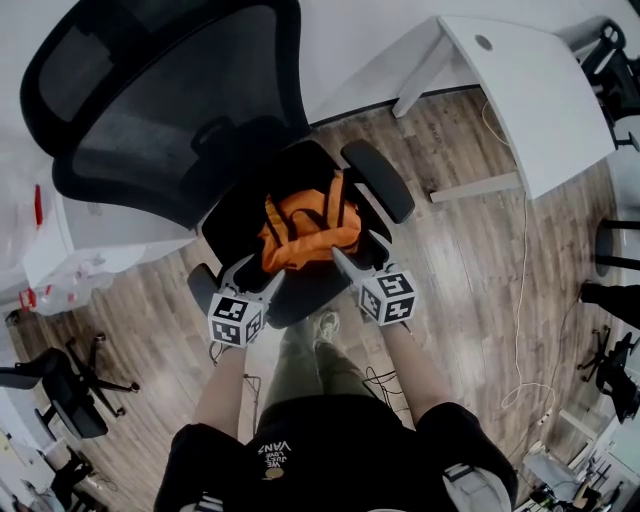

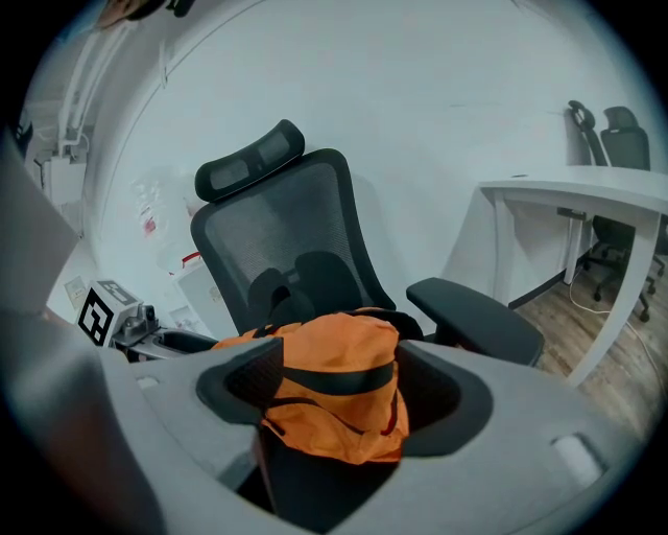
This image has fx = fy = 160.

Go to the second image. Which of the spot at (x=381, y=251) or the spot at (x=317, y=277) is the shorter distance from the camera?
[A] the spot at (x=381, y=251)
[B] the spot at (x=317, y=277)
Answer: [B]
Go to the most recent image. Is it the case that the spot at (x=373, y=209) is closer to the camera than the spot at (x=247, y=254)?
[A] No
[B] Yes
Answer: [A]
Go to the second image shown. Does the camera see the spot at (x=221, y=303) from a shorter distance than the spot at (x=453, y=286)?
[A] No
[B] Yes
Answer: [A]
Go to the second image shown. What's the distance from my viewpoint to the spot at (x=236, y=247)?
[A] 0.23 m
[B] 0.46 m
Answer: [B]
